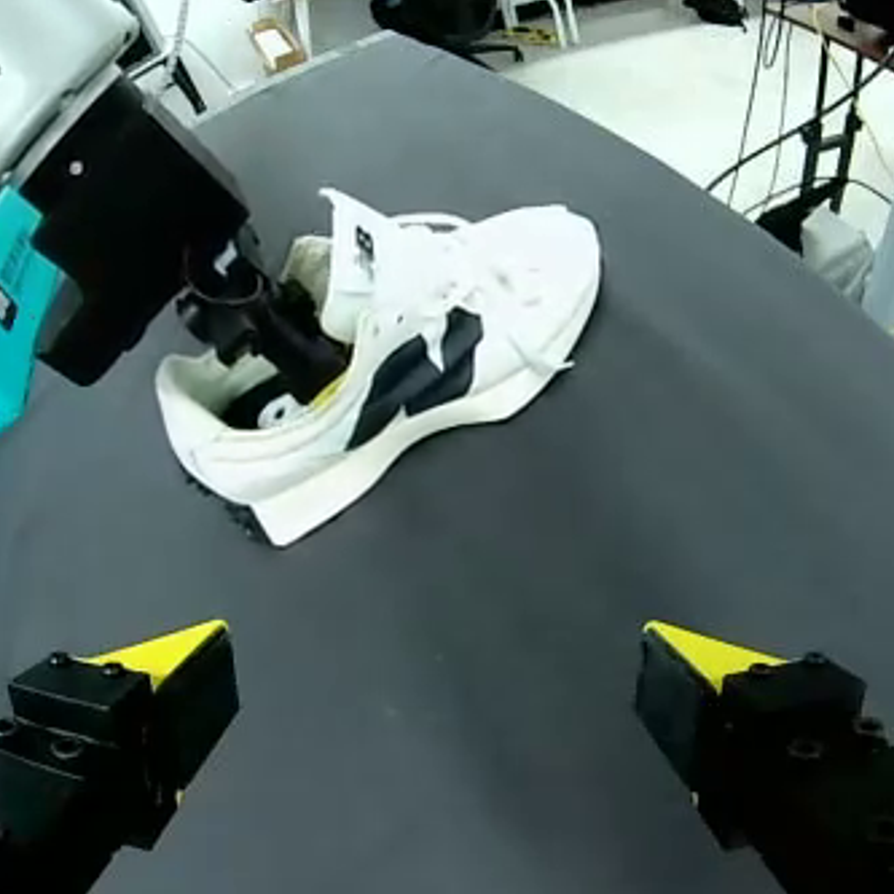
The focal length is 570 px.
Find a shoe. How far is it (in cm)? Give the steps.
Pixel: (457, 312)
Edge pixels: (290, 254), (470, 423)
Apparent span = √((470 - 290)² + (423 - 254)²) = 247 px
Physical span ≈ 14.1 cm
Depth = focal length × physical span / apparent span = 570 × 14.1 / 247 = 32.5 cm
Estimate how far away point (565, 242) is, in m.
0.334
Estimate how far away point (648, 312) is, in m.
0.355
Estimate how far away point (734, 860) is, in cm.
16.8
